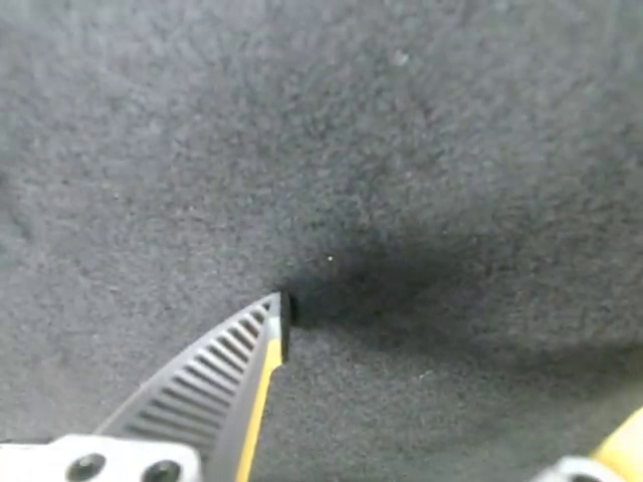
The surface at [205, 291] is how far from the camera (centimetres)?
11.5
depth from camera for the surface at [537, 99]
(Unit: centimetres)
7.5
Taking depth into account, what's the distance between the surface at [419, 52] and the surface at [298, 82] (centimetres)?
2.0
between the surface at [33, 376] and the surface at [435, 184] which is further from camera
surface at [33, 376]
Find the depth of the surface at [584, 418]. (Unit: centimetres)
12.4
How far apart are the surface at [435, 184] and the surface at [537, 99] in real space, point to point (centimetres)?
2.2
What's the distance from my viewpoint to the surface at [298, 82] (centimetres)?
7.9
